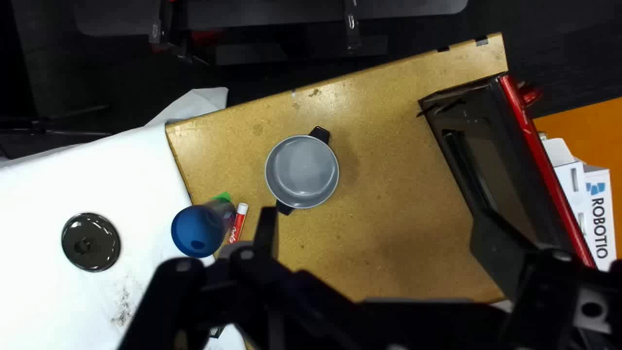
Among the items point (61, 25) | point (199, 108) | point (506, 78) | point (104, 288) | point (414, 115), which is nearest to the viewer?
point (506, 78)

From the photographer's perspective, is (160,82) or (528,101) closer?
(528,101)

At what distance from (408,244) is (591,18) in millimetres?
1172

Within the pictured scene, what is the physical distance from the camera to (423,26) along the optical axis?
1.270 m

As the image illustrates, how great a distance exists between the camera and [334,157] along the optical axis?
59.9 centimetres

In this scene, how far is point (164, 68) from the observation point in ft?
4.522

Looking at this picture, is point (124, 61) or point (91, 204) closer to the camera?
point (91, 204)

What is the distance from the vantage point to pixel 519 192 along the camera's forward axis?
378 mm

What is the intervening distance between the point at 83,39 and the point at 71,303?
109.3 centimetres

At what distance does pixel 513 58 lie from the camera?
4.170 ft

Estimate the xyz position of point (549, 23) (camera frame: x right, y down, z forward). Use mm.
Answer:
(829, -532, 1238)

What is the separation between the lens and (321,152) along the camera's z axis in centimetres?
63.0

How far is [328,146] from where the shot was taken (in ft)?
1.942

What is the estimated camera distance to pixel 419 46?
1.282m

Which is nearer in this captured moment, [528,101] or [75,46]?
[528,101]

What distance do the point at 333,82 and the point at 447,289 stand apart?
0.441 metres

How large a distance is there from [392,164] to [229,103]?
36.11 inches

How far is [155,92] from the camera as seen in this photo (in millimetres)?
1398

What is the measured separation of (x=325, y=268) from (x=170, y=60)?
1.086 m

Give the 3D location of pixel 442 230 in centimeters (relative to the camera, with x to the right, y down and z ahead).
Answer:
(24.2, 10.0, 65.6)

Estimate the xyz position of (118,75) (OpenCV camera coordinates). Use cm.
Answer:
(-75.1, -39.5, 139.5)

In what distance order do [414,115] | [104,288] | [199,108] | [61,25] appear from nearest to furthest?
[414,115], [104,288], [199,108], [61,25]

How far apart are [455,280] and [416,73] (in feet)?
1.273
